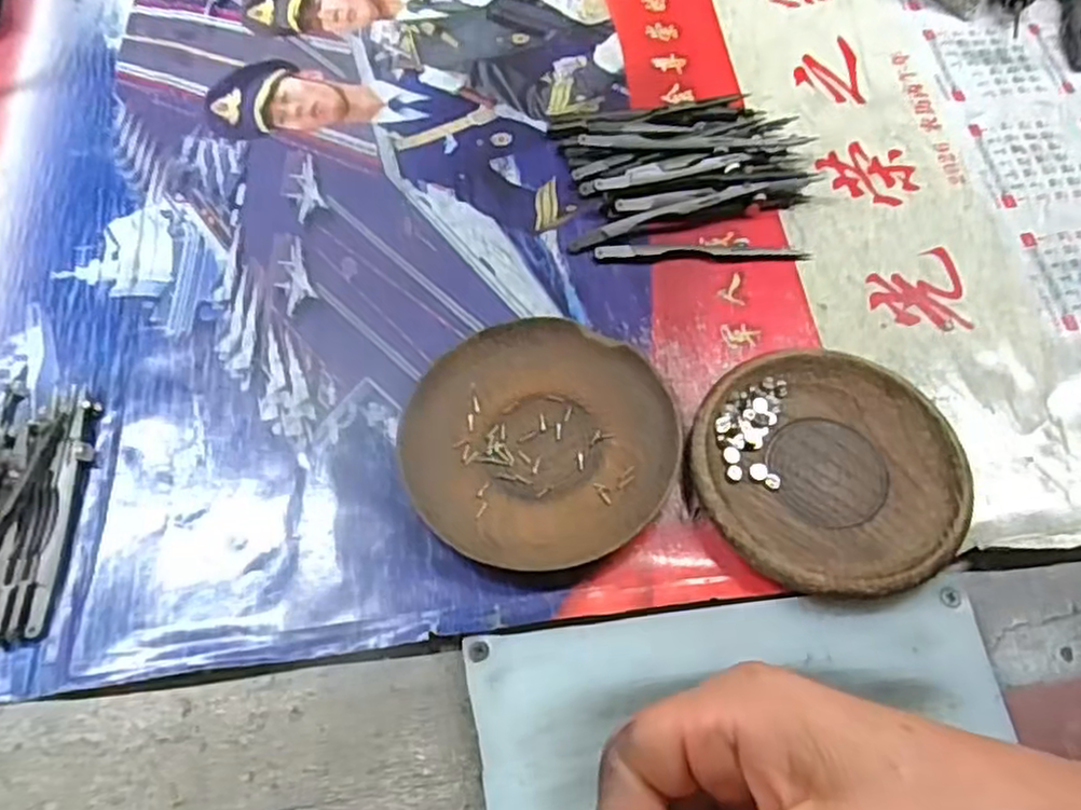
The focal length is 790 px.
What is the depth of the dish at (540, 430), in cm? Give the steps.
Opposite edges: (397, 446), (682, 446)
Real size ≈ 12.2 cm
Size in the image = 682 - 397 = 285 px
Depth = focal length · real size / size in the image = 790 · 12.2 / 285 = 33.8 cm
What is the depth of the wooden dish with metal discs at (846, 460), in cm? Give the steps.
Opposite edges: (686, 474), (973, 476)
Real size ≈ 12.2 cm
Size in the image = √((973 - 686)² + (476 - 474)²) = 287 px
Depth = focal length · real size / size in the image = 790 · 12.2 / 287 = 33.6 cm
